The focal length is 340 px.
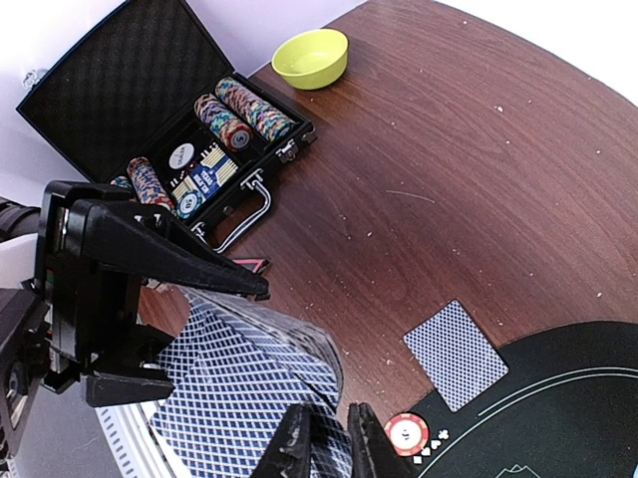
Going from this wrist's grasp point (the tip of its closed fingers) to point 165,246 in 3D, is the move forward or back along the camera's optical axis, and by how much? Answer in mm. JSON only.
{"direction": "forward", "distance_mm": 29}

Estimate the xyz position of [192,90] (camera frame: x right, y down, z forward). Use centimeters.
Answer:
(-20.9, -23.4, 48.1)

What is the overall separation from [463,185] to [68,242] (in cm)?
34.8

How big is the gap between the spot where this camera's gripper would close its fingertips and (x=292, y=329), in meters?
0.030

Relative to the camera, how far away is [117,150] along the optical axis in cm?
45.9

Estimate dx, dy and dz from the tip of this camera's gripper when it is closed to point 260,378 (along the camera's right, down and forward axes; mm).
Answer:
(-22, -8, 11)

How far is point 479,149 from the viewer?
0.353m

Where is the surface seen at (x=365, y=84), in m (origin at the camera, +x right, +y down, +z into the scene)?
(0.059, -0.215, 0.443)

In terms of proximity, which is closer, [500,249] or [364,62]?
[500,249]

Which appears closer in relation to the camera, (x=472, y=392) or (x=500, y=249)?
(x=472, y=392)

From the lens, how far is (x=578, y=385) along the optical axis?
0.741ft

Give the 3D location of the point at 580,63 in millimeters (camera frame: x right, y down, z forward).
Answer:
(385, -260, 359)

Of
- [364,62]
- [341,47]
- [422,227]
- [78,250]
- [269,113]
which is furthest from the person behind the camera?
[364,62]

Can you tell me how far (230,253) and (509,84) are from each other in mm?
426

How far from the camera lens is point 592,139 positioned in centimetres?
31.4

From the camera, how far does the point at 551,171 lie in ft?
1.037

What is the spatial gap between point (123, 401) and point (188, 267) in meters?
0.074

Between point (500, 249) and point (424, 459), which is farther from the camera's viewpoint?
point (500, 249)

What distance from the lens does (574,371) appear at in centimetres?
23.2

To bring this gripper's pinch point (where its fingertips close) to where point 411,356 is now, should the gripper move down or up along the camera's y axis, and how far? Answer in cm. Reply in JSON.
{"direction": "down", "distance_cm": 5.5}

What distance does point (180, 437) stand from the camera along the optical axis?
10.1 centimetres

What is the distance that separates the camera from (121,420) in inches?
13.17

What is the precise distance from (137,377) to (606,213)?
0.428 meters

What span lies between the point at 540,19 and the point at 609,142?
0.224 metres

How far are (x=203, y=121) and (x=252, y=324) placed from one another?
43.0cm

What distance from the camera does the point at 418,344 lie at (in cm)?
29.0

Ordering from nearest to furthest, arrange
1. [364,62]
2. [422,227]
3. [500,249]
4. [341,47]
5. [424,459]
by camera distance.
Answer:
[424,459] < [500,249] < [422,227] < [341,47] < [364,62]
